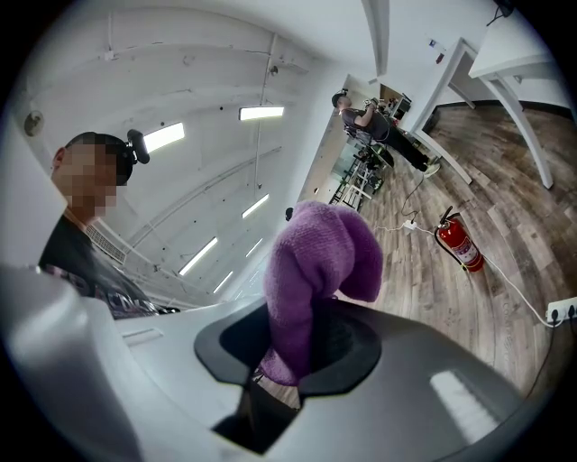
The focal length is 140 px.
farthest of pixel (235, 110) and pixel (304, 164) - pixel (304, 164)
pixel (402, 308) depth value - 33.8 in
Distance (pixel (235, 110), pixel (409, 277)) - 143.3 in
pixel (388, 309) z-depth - 39.7 in
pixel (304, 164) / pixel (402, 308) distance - 175.0 in
